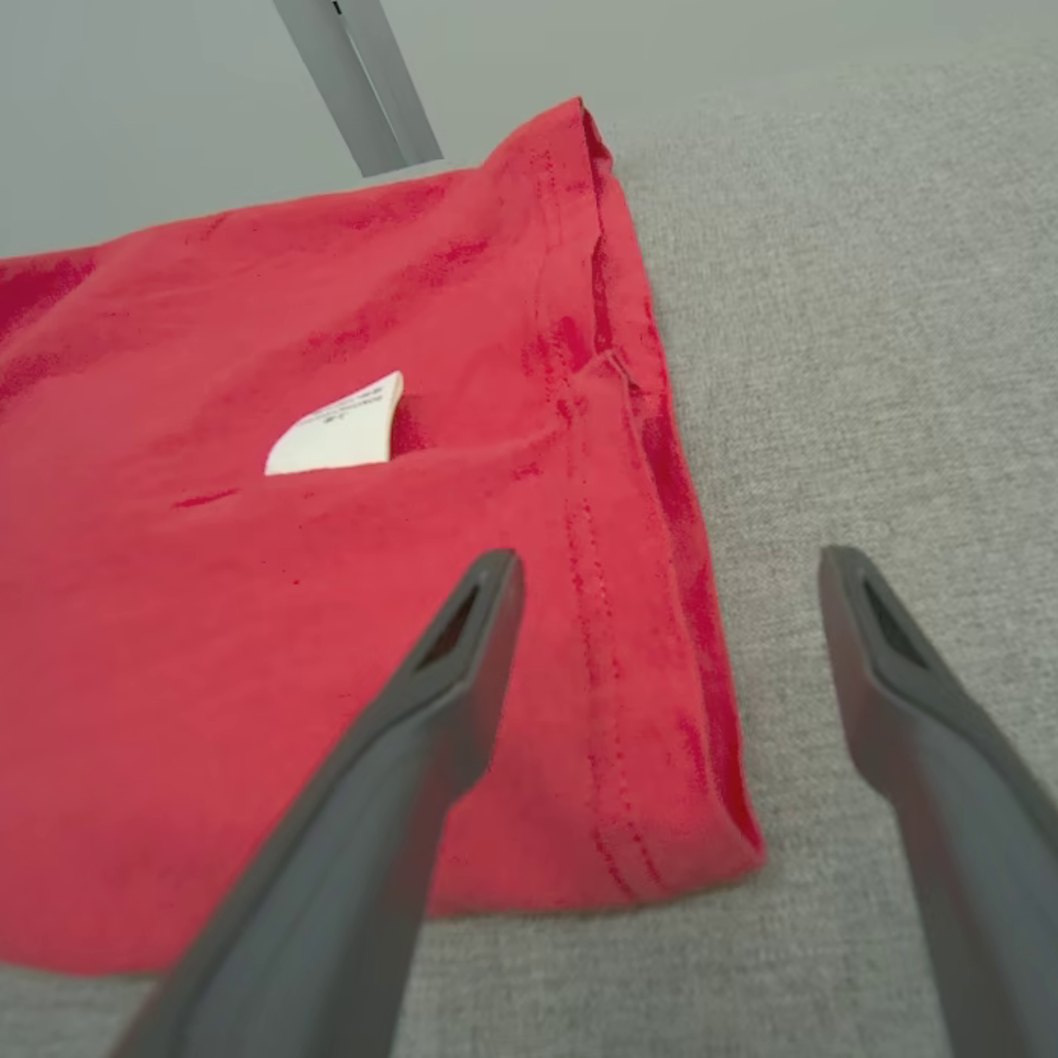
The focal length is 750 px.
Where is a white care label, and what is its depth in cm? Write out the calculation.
Position in the image: (342, 437)
Edges: (271, 474), (394, 414)
Size in pixels = sqrt((394 - 271)**2 + (474 - 414)**2) = 137 px
Real size ~ 3.0 cm
Distance = focal length * real size / size in pixels = 750 * 3.0 / 137 = 16.4 cm
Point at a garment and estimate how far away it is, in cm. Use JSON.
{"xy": [44, 630], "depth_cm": 15.1}
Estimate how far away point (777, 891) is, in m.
0.107
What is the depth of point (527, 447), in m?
0.151
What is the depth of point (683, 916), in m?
0.108
